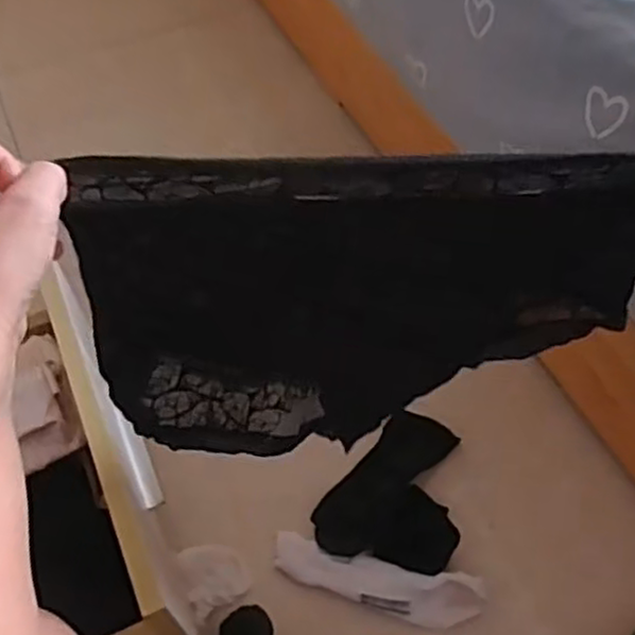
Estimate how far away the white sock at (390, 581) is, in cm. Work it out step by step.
Opposite edges: (274, 560), (483, 608)
Real size ≈ 21.8 cm
Size in pixels = √((483 − 274)² + (608 − 560)²) = 214 px
Focal length ≈ 730 px
Distance = focal length × real size ÷ size in pixels = 730 × 21.8 ÷ 214 = 74.4 cm
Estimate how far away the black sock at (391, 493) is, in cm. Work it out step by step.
Opposite edges: (405, 410), (405, 569)
Real size ≈ 17.3 cm
Size in pixels = 569 − 410 = 159 px
Distance = focal length × real size ÷ size in pixels = 730 × 17.3 ÷ 159 = 79.4 cm
